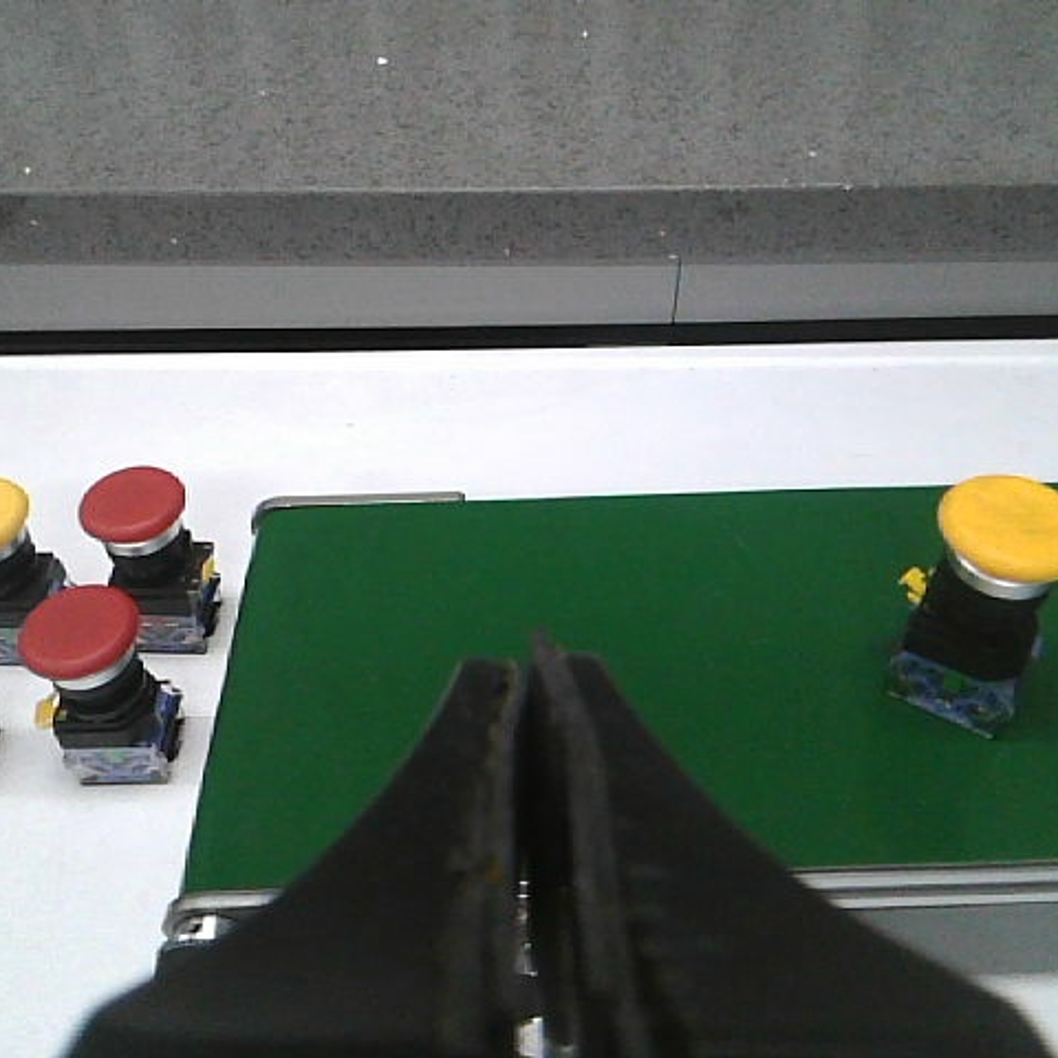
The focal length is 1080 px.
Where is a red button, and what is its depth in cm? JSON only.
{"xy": [82, 629], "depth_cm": 35.5}
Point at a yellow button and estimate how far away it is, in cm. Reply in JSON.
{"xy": [1012, 527], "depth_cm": 29.7}
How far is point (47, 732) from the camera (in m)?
0.413
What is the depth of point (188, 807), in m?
0.390
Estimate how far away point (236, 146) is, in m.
0.552
